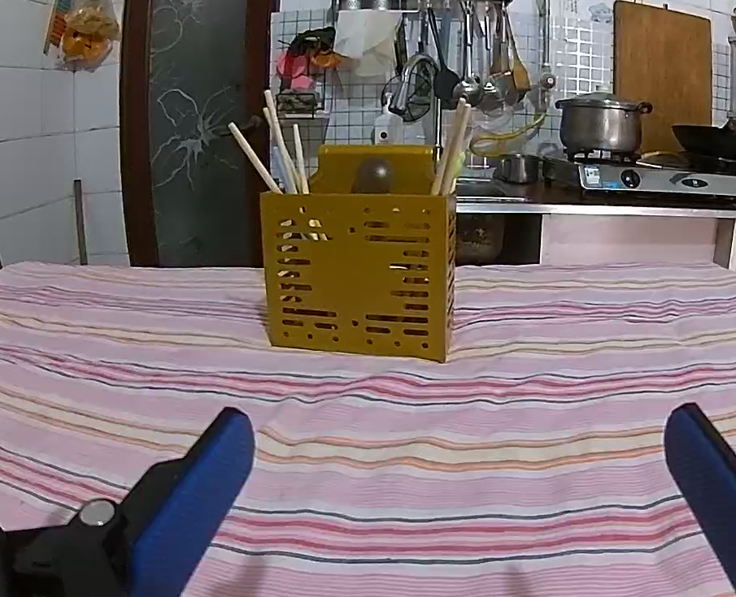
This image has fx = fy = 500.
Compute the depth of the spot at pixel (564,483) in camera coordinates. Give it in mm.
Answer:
238
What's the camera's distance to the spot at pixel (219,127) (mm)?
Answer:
1710
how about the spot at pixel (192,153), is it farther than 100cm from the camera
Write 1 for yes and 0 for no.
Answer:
1
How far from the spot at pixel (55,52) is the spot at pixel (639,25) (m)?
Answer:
2.215
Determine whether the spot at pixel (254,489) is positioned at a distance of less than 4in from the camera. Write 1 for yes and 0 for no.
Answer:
0
